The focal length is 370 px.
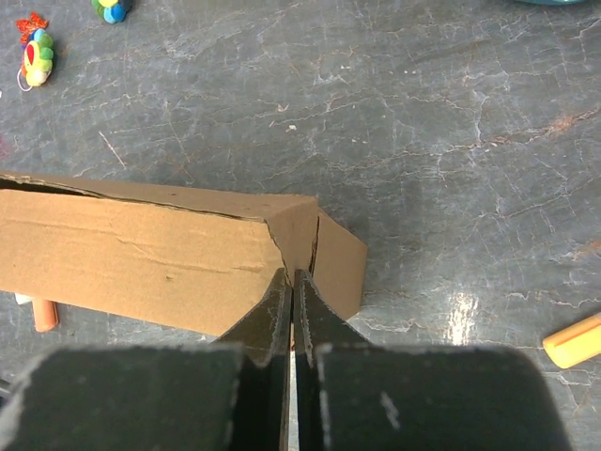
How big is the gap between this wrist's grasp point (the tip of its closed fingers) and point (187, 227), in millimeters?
62

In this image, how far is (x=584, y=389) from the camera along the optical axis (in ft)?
0.894

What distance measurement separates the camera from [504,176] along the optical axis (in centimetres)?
30.2

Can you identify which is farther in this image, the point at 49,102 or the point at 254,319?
the point at 49,102

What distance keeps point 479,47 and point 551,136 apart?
0.098 meters

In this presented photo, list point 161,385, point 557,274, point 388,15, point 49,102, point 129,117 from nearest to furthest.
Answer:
point 161,385 → point 557,274 → point 388,15 → point 129,117 → point 49,102

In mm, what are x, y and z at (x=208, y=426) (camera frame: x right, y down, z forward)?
(-7, 16, 30)

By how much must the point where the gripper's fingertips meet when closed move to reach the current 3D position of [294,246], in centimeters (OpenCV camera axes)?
(0.0, -1.1, 2.4)

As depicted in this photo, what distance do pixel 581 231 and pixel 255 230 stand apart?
0.265 meters

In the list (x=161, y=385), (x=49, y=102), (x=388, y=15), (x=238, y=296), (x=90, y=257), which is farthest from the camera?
(x=49, y=102)

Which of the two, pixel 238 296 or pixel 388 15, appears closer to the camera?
pixel 238 296

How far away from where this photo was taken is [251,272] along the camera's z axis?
0.543 ft

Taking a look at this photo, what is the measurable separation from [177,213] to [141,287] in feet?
0.143

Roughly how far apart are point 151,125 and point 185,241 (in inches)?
11.78

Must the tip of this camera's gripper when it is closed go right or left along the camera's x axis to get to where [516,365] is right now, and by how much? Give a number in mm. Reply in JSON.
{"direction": "right", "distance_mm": 22}

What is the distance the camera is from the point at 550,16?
0.300 m

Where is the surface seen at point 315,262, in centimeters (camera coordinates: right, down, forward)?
(0.9, 2.0, 20.2)

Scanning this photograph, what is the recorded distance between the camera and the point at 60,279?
204 millimetres

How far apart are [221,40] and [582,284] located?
1.349ft

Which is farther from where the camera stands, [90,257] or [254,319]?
[90,257]

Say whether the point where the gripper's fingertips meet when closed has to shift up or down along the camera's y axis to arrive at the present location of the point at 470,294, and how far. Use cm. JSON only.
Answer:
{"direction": "down", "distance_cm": 3.6}

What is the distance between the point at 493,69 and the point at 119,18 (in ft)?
1.396

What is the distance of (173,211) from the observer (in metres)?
0.180

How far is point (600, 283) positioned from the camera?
0.275 meters

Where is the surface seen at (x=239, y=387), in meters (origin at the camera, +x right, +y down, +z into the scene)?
(-0.006, 0.015, 0.035)

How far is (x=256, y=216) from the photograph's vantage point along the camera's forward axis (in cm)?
16.1

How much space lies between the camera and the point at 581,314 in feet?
0.908
